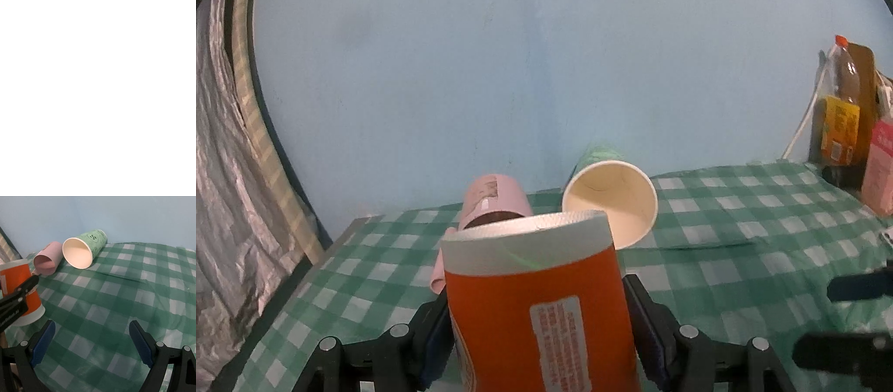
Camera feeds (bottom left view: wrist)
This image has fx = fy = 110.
(1) Which is nearer to us in this shot, the orange cup at pixel (17, 283) or the green cup at pixel (84, 250)? Answer in a sentence.
Solution: Looking at the orange cup at pixel (17, 283) and the green cup at pixel (84, 250), what sits nearer the lens is the orange cup.
(2) Distance of pixel (34, 252) from the lens? Answer in a sentence.
Solution: Relative to the camera, pixel (34, 252) sits at a depth of 0.488 m.
(3) Which is nearer in depth, pixel (150, 272) or pixel (12, 246)? Answer in a sentence.
Solution: Of pixel (150, 272) and pixel (12, 246), the lower depth value goes to pixel (150, 272).
